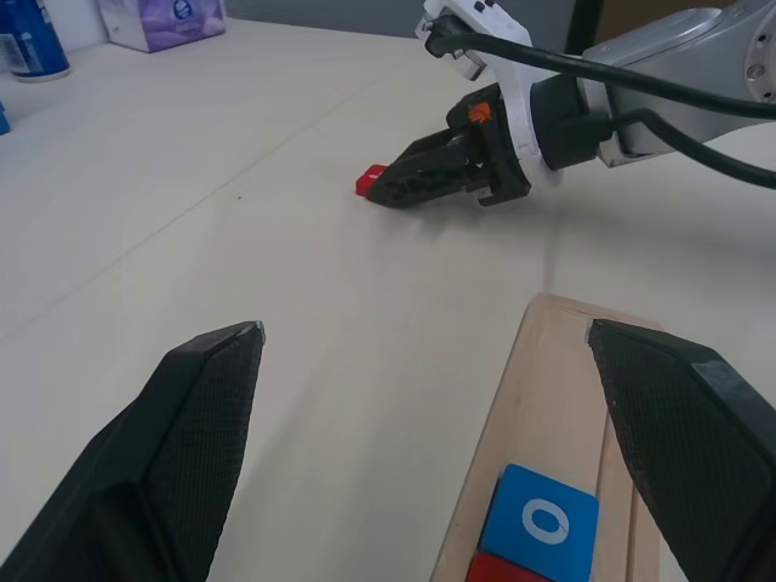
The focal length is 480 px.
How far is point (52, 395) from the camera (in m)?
0.20
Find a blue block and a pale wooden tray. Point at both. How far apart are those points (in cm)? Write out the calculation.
Blue block: at (542, 521), depth ≈ 14.9 cm
Pale wooden tray: at (548, 424), depth ≈ 18.3 cm
Difference across the image ≈ 2.5 cm
Depth difference = 18.3 − 14.9 = 3.4 cm
Distance = √(difference across the image² + depth difference²) = √(2.5² + 3.4²) = 4.2 cm
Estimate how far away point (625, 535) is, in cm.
15.0
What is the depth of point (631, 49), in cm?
21.6
